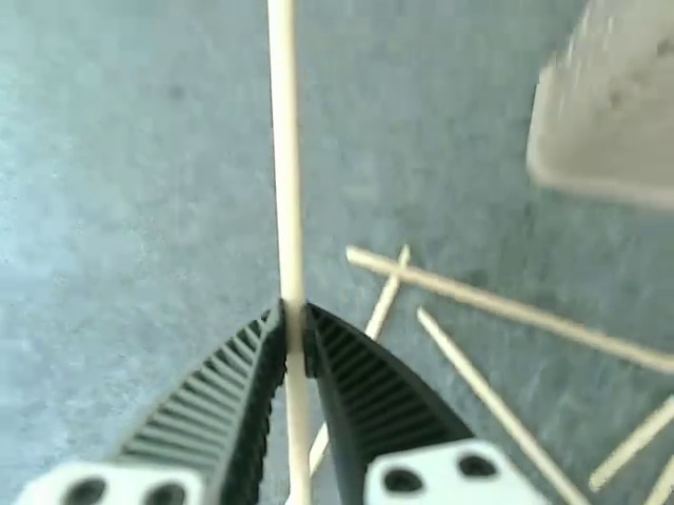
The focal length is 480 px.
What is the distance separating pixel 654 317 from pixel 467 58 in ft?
0.523

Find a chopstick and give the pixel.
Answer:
(281, 158)

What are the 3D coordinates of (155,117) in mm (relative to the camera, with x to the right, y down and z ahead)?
(-95, -72, 262)

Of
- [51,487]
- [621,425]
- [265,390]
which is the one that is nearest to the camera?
[51,487]

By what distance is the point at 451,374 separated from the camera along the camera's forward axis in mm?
235

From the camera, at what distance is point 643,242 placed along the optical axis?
23.6cm

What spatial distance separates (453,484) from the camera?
2.74 inches

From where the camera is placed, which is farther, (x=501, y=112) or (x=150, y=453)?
(x=501, y=112)

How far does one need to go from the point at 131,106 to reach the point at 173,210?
6.3cm

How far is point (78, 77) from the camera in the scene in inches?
10.53

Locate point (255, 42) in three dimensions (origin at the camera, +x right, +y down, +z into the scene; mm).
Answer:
(-41, -113, 263)

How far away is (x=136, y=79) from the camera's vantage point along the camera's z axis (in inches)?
10.42

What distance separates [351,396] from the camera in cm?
9.7

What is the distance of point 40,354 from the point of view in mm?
250

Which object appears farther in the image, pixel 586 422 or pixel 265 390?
pixel 586 422

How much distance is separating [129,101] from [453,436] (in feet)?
0.817

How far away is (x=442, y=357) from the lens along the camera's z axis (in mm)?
236

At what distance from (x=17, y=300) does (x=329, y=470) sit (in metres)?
0.184
